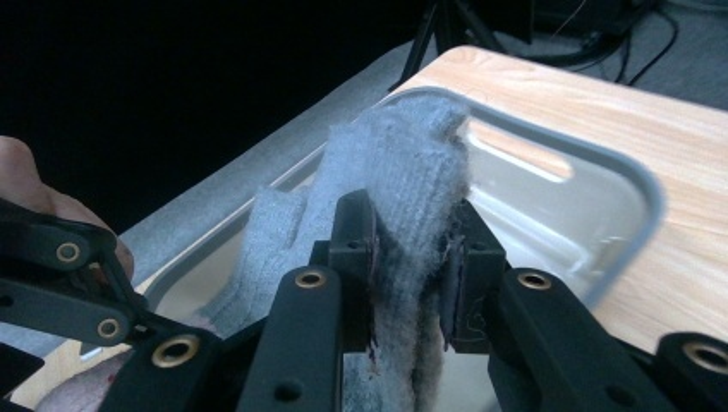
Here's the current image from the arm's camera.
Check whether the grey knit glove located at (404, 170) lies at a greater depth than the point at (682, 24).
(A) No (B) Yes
A
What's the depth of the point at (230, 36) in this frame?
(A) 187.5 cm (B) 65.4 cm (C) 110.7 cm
C
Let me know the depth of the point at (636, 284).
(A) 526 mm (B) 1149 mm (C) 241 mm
C
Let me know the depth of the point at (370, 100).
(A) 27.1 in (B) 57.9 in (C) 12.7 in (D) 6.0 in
B
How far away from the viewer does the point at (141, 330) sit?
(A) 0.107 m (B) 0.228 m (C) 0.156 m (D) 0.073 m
A
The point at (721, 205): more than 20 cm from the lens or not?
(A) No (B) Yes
B
